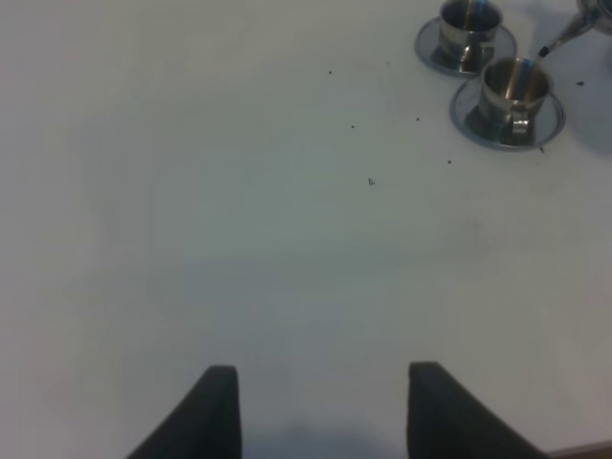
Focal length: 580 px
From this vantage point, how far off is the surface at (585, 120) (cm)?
approx. 54.5 centimeters
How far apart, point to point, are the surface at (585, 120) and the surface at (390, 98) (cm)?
approx. 18.1 centimeters
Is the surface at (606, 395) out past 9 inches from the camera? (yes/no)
yes
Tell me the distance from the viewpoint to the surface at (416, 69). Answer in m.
approx. 0.600 meters
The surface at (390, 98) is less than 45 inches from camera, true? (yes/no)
yes
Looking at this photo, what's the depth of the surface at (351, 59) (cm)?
approx. 61.3 centimeters
